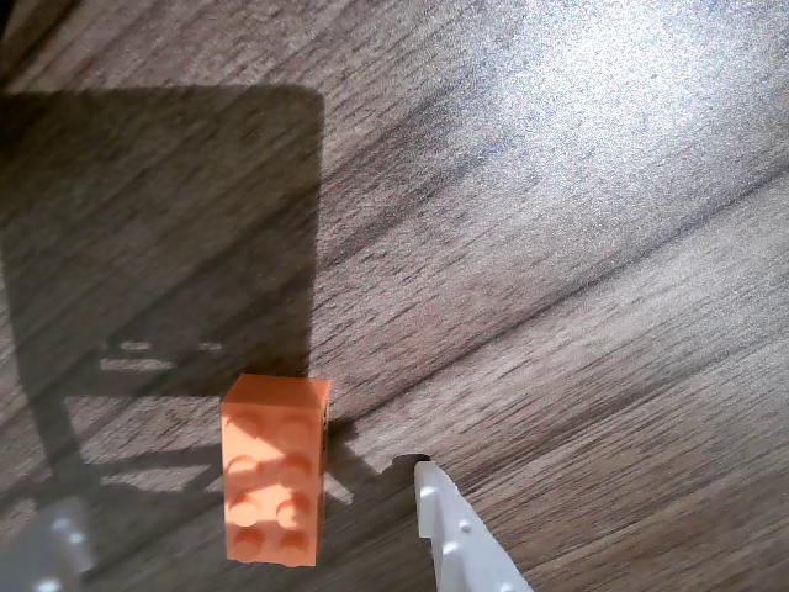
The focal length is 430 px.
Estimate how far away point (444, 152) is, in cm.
6.6
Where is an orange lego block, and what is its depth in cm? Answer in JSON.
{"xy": [275, 416], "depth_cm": 7.1}
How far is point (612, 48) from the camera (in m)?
0.060
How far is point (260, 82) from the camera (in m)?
0.064
